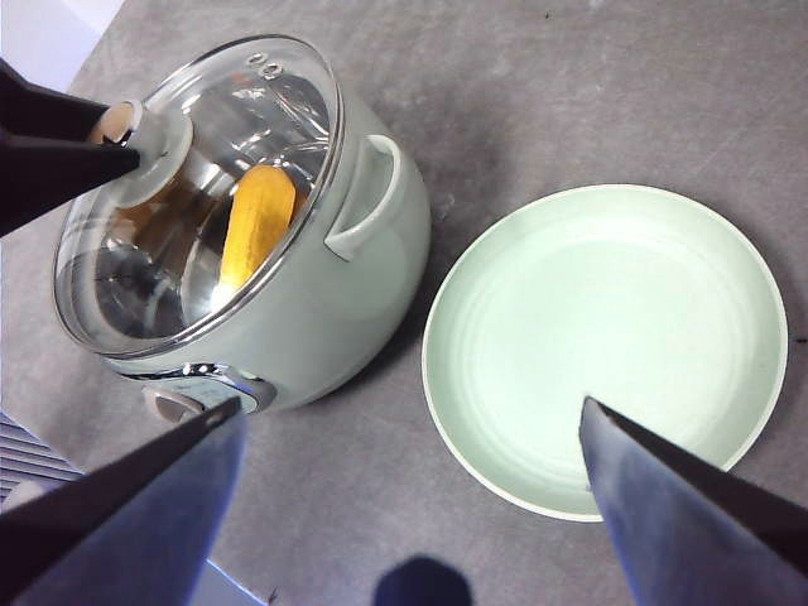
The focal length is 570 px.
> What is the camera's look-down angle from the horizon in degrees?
About 52°
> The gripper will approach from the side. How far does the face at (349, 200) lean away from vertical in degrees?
About 21°
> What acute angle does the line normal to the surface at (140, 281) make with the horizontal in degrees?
About 2°
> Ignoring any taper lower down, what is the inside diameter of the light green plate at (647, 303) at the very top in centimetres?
About 19 centimetres
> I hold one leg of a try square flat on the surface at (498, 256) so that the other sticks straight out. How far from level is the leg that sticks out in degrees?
About 52°
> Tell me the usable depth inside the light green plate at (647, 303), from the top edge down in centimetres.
About 2 centimetres
